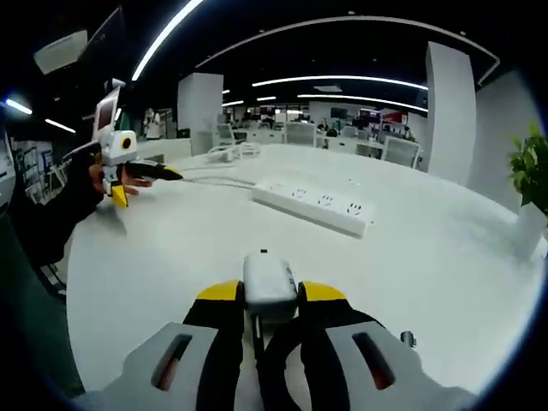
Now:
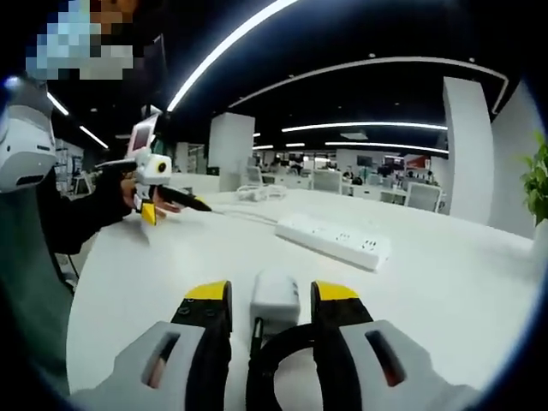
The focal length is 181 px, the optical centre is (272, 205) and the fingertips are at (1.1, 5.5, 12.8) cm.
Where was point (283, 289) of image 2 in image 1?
[278, 282]
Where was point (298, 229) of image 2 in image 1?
[277, 192]
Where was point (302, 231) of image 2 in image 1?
[281, 195]
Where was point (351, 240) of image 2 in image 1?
[334, 203]
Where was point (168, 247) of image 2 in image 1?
[144, 229]
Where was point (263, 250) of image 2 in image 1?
[242, 220]
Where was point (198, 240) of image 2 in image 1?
[174, 215]
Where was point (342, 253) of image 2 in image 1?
[326, 217]
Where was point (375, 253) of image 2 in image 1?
[361, 219]
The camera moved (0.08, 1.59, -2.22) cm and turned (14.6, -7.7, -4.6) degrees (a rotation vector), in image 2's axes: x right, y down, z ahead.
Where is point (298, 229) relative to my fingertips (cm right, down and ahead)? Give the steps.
In image 1: (277, 192)
Lens distortion: small
With the camera's turn undone = (277, 192) rotated by (-14.6, 7.7, 4.6) degrees = (301, 240)
Disparity in y = 240 - 229 = 11 px
Pixels from centre = 240 - 205 = 35 px
Depth = (focal length * move down - pixels from centre * move ahead) / disparity = (181 * 1.59 - 35 * (-2.22)) / 11 = (287.79 - (-77.7)) / 11 = 365.49 / 11 = 33.2 cm
Right of the camera = (x - centre x) * depth / focal length = (298 - 272) * 33.2 / 181 = 4.8 cm
Down from the camera = (y - centre y) * depth / focal length = (229 - 205) * 33.2 / 181 = 4.4 cm
From the fingertips = (right, down, depth) - fingertips = (4.8, 4.4, 33.2) - (1.1, 5.5, 12.8) = (3.7, -1.1, 20.4) cm
If I closed now, would that point be between the fingertips? no
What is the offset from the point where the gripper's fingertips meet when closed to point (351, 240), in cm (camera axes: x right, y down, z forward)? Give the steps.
In image 1: (334, 203)
Lens distortion: too large to triangulate
Depth by eye ~ 26.1 cm
Right of the camera ~ 12.3 cm
Down from the camera ~ 5.4 cm
From the fingertips = (right, down, depth) - fingertips = (12.3, 5.4, 26.1) - (1.1, 5.5, 12.8) = (11.2, -0.1, 13.3) cm
If I closed now, would that point be between the fingertips? no
